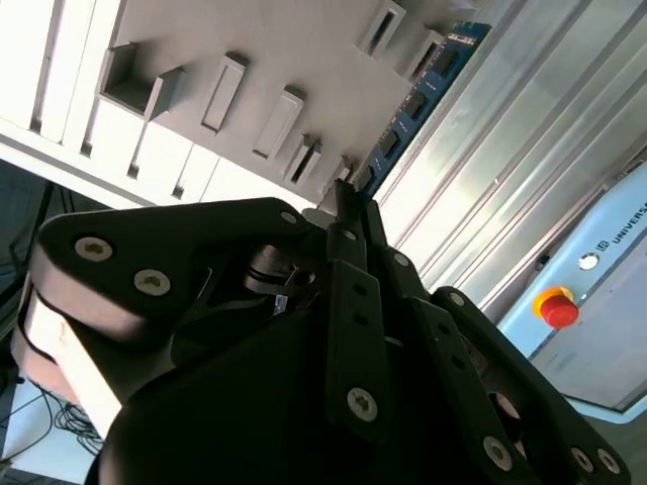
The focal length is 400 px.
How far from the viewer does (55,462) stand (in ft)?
5.47

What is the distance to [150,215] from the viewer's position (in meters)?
0.09

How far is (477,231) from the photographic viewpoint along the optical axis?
0.37 m

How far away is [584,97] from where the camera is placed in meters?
0.31

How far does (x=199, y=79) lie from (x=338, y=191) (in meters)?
0.19

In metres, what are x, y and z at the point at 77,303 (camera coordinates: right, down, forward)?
(-0.043, 0.011, 0.070)

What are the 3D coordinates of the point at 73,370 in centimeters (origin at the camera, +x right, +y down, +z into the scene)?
(-4.6, 2.4, 7.4)

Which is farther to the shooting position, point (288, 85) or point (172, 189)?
point (172, 189)

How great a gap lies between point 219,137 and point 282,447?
0.29 m

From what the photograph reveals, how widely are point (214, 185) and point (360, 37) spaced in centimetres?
16.7

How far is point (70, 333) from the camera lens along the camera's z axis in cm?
7.1

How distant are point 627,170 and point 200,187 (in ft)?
1.18

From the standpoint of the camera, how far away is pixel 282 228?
11.3 cm

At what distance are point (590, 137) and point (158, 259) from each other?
0.36 meters

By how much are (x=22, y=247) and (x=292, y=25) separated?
1355 mm

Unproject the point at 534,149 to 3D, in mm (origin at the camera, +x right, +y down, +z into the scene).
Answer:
(175, -75, 328)

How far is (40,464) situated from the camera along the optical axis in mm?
1673

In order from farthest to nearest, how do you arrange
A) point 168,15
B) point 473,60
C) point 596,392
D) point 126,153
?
point 596,392 > point 126,153 > point 473,60 > point 168,15

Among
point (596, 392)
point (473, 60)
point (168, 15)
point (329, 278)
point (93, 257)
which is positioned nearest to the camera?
point (93, 257)

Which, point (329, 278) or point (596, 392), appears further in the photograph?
point (596, 392)

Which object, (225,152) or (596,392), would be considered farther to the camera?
(596,392)

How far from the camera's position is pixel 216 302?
0.11 metres

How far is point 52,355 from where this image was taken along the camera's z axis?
0.08m
